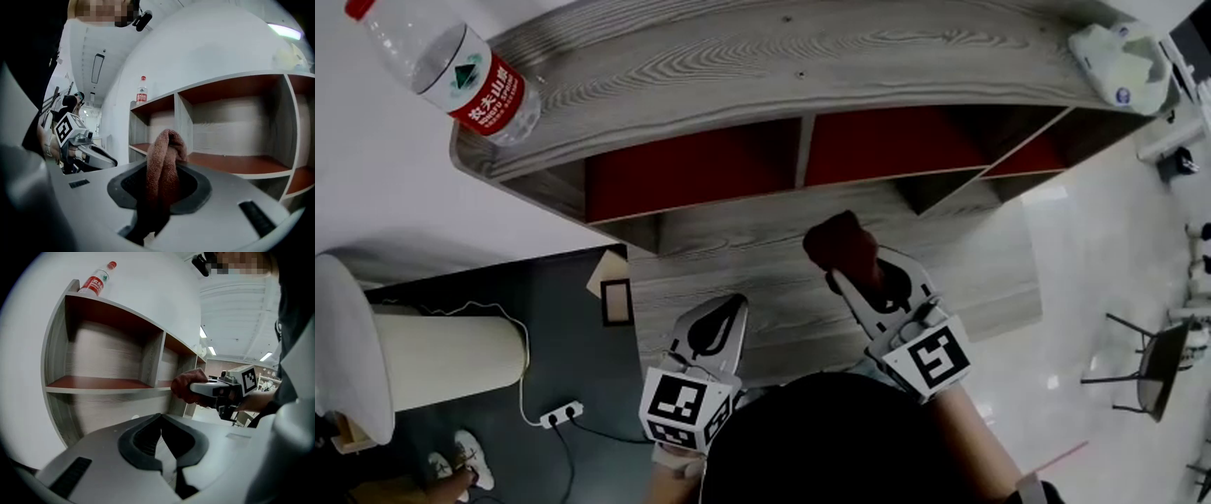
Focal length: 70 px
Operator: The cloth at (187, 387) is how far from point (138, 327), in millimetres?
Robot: about 259 mm
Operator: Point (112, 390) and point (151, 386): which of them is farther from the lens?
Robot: point (151, 386)
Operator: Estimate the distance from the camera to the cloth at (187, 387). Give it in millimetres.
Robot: about 188 mm
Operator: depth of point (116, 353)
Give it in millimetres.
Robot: about 269 mm
